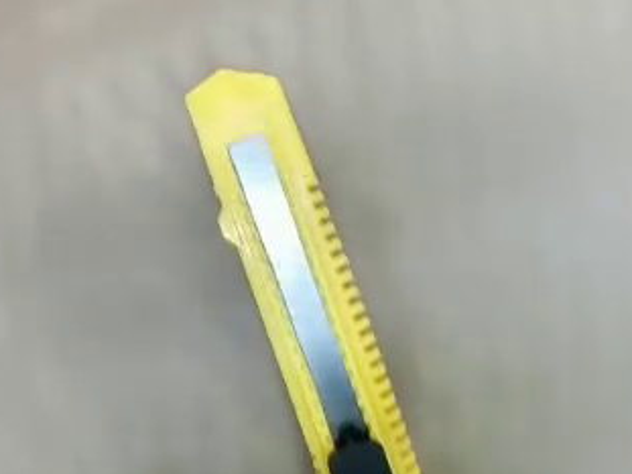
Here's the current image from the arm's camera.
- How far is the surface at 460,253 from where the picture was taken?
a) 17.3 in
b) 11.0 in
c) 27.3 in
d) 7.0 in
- d
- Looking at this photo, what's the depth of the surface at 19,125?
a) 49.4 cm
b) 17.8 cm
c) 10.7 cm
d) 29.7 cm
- b
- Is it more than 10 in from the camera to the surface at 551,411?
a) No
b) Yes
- a
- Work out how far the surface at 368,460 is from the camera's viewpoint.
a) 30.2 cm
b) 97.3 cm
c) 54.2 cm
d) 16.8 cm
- d
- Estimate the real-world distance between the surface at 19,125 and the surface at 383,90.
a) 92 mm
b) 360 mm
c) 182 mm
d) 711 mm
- a
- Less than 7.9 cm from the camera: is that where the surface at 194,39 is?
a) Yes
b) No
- b
